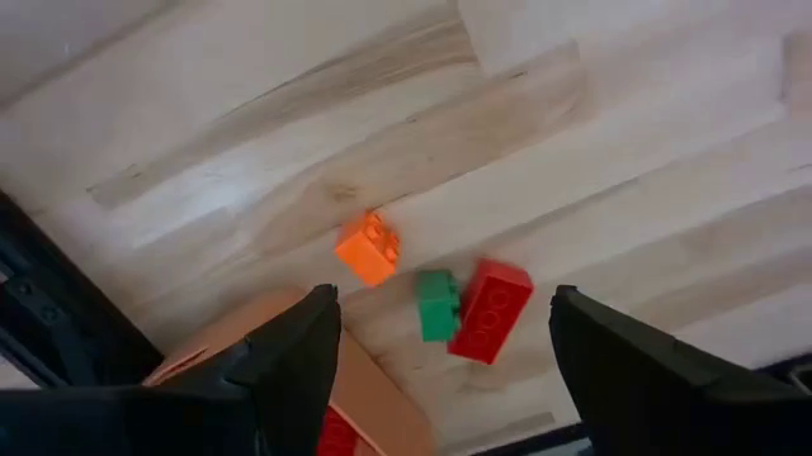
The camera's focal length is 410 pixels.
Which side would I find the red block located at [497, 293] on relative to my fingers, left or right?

right

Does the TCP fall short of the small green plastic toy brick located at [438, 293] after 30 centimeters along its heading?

no

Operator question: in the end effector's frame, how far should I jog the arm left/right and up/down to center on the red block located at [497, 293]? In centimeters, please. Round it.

right by 4 centimeters / down by 6 centimeters

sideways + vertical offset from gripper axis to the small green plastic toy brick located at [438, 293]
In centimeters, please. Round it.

right by 1 centimeter / down by 6 centimeters

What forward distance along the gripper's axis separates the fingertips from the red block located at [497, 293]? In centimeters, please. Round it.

12 centimeters

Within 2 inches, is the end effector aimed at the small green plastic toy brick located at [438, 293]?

no

